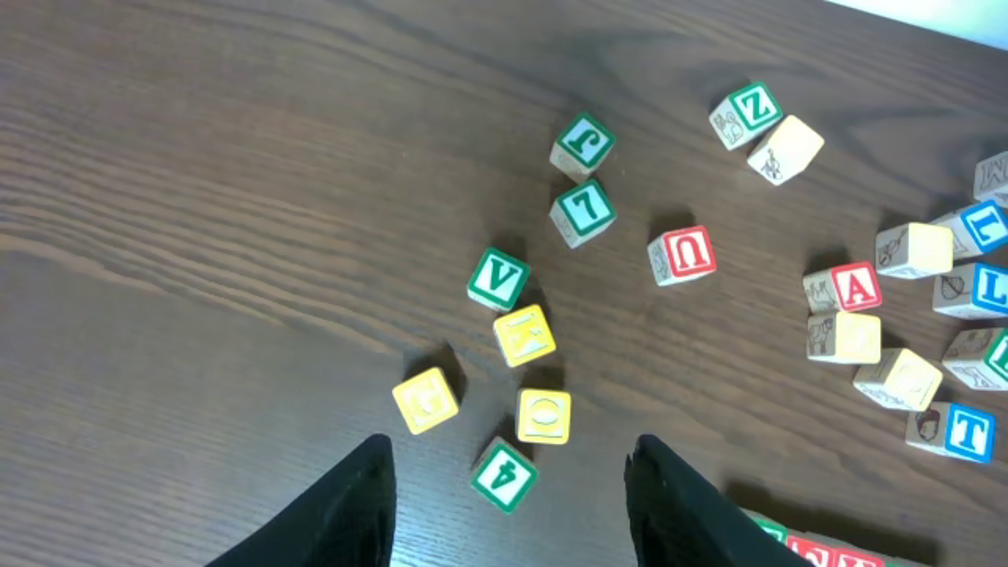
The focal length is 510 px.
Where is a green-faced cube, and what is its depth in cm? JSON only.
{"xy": [506, 476], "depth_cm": 29.5}
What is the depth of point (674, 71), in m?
0.38
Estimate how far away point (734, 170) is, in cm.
36.9
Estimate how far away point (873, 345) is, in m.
0.32
